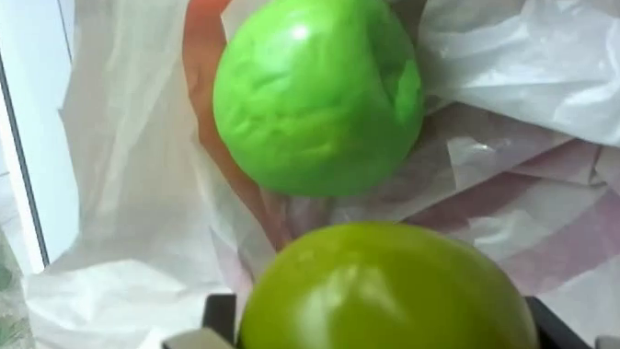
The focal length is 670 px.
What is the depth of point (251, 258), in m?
0.290
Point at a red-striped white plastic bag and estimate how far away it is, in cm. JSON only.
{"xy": [586, 76], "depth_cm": 22.9}
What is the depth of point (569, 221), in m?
0.281
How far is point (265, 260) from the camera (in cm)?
29.4
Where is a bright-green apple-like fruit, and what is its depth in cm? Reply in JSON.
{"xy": [318, 90], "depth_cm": 21.3}
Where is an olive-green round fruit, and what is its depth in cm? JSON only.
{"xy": [393, 334], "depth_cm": 12.4}
